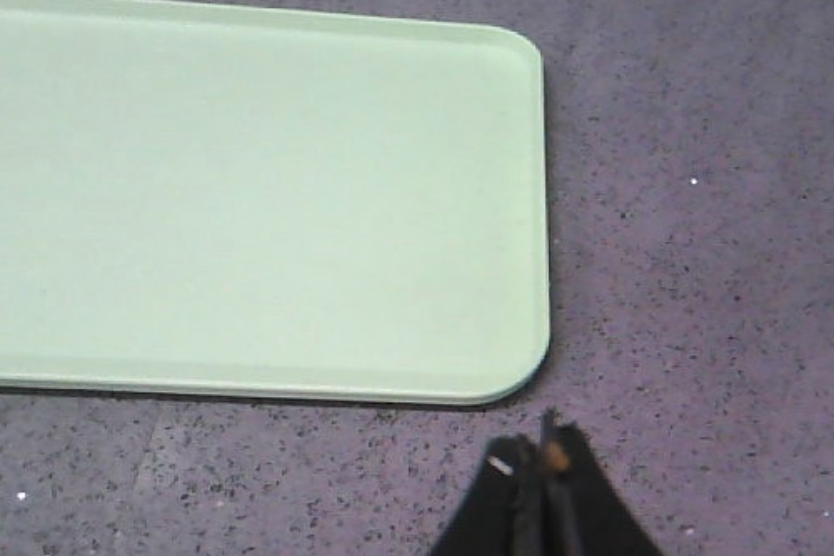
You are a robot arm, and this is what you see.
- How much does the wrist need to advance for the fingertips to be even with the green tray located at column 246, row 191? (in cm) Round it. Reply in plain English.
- The forward offset of the green tray located at column 246, row 191 from the gripper's fingertips along the gripper's pointing direction is 28 cm.
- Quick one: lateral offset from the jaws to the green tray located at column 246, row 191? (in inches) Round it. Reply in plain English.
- In the left-right direction, the green tray located at column 246, row 191 is displaced from the claw by 5 in left.
